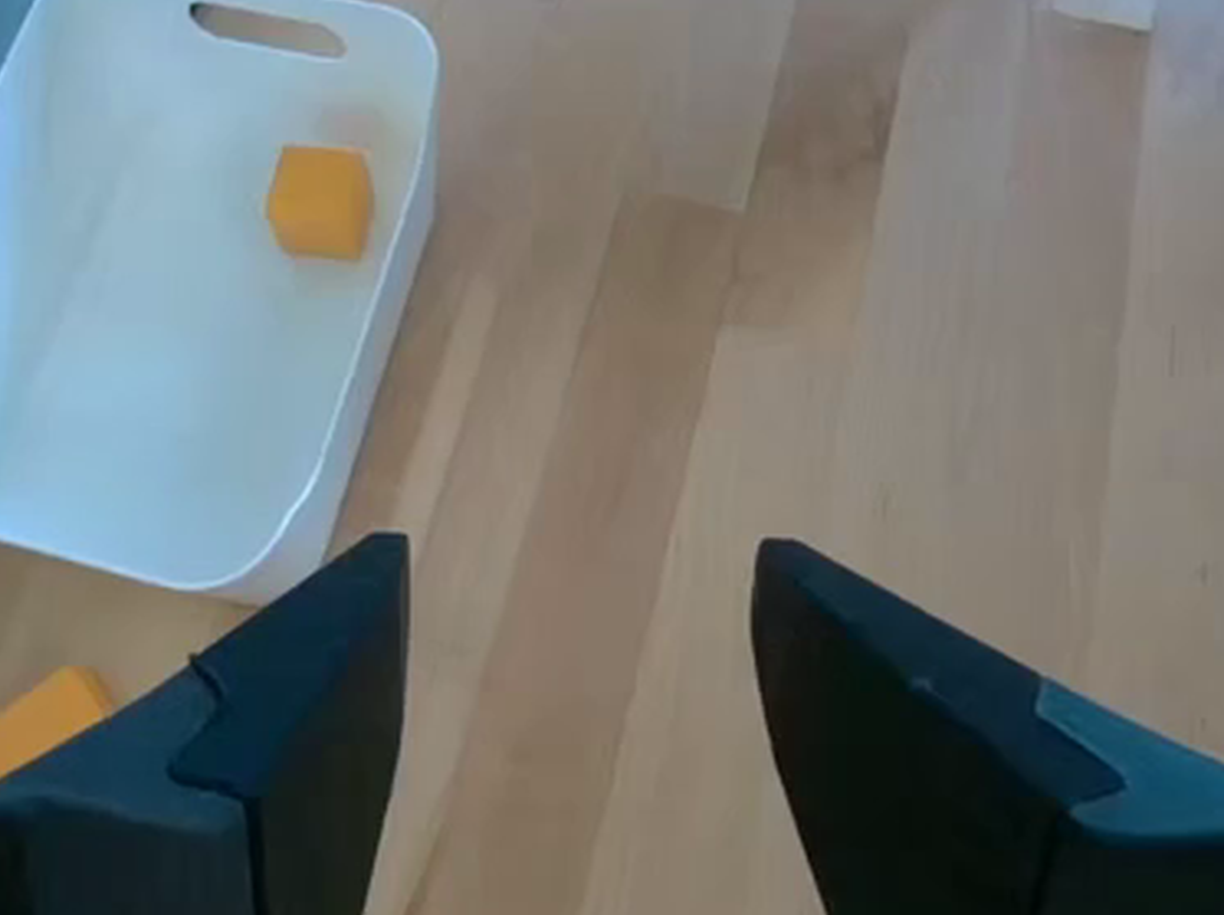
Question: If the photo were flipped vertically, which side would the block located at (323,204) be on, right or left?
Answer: left

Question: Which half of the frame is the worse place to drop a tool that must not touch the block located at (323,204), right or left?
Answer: left

